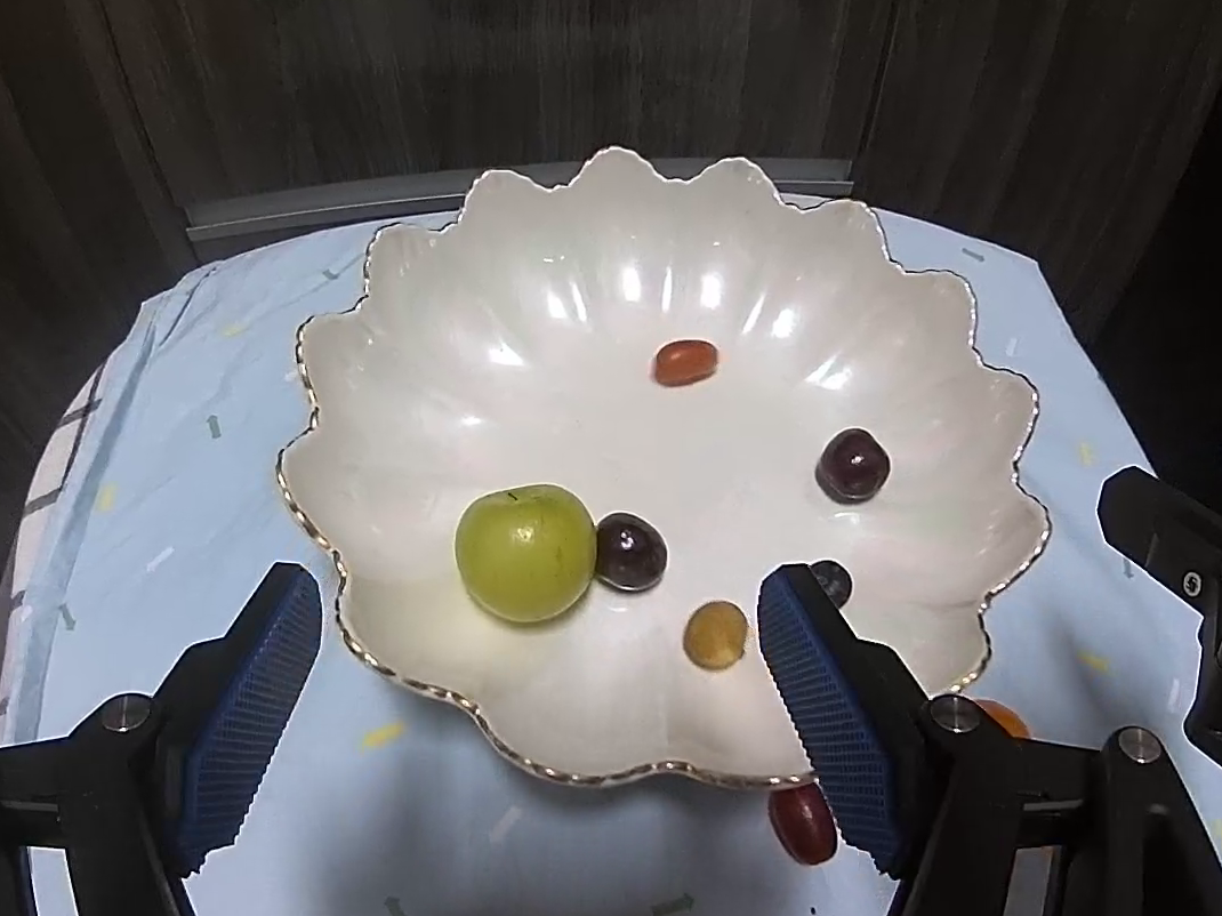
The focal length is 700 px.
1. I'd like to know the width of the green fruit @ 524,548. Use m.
0.047 metres
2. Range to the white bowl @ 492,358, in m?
0.317 metres
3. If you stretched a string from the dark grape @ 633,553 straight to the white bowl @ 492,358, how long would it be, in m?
0.118 metres
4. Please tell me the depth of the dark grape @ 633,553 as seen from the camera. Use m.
0.240 metres
